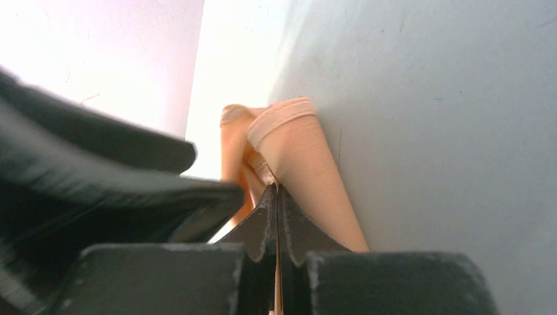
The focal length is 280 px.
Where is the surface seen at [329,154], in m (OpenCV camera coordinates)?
(0.019, -0.001, 0.111)

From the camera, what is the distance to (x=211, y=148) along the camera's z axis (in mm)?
277

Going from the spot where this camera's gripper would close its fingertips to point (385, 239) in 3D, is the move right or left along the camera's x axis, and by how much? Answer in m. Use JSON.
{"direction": "right", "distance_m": 0.038}

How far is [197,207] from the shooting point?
4.14 inches

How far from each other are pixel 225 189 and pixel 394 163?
6.6 centimetres

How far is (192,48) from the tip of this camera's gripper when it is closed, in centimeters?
29.6

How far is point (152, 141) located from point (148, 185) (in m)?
0.052

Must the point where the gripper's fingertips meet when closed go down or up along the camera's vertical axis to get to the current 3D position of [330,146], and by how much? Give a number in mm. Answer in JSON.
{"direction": "up", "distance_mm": 22}

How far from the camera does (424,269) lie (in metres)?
0.031

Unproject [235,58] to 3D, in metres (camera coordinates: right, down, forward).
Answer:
(-0.033, -0.073, 0.208)

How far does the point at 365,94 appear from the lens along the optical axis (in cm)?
10.1

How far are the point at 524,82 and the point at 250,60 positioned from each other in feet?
0.495

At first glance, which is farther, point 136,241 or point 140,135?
point 140,135

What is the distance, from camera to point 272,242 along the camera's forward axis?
0.254 feet

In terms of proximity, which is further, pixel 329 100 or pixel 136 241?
pixel 329 100

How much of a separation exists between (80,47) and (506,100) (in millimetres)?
408

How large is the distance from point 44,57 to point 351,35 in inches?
14.92

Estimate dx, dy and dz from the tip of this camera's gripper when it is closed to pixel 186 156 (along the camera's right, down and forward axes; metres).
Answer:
(-0.049, -0.018, 0.003)

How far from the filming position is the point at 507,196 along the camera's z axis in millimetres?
65

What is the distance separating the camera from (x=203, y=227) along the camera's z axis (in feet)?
0.378

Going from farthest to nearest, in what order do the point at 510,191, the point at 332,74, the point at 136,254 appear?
the point at 332,74 → the point at 510,191 → the point at 136,254

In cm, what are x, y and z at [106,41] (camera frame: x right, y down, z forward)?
(-20.8, -13.9, 33.4)

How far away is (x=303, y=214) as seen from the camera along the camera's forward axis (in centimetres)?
10.2

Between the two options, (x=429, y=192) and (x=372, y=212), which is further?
(x=372, y=212)

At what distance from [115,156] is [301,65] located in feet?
0.303

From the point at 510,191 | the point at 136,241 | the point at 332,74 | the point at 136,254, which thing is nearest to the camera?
the point at 136,254

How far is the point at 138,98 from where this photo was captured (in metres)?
0.410
